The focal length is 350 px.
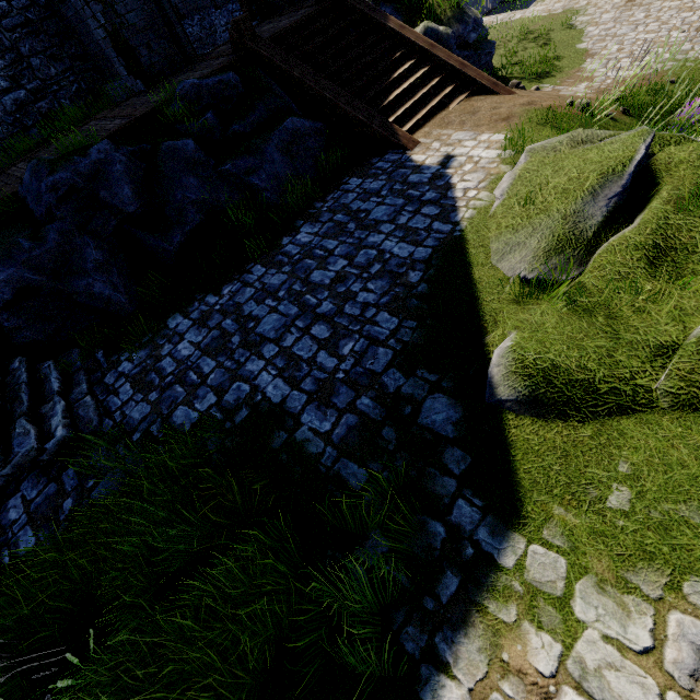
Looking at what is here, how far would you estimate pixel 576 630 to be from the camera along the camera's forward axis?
2240 millimetres

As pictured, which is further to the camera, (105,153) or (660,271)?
(105,153)

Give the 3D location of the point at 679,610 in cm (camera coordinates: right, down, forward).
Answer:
(201, 159, 214)

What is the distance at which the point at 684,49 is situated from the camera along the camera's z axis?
10.3 metres

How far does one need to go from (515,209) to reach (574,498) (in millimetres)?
3729

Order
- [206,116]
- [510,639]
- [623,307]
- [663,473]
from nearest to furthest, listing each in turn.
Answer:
[510,639] → [663,473] → [623,307] → [206,116]

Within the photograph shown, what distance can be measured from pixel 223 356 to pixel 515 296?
3889mm

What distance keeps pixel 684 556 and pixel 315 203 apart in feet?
22.6

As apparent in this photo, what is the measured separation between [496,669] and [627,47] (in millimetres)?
17056

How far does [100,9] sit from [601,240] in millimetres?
11132

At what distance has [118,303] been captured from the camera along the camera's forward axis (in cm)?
611

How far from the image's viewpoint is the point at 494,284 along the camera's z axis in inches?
169

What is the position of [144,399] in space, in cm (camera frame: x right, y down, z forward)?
(-286, 69, 488)

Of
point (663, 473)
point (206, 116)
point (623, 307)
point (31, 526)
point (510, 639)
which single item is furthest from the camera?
point (206, 116)

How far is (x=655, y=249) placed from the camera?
3596mm

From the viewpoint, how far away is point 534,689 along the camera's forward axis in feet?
7.04

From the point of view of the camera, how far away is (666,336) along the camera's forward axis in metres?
3.09

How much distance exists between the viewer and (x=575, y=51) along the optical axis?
1234 centimetres

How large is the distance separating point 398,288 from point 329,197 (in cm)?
322

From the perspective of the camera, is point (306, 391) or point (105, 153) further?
point (105, 153)

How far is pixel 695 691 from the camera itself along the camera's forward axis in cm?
194

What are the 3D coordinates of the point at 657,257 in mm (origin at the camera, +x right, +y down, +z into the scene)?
(3156, -947, 3588)

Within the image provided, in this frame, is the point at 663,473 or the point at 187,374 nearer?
the point at 663,473
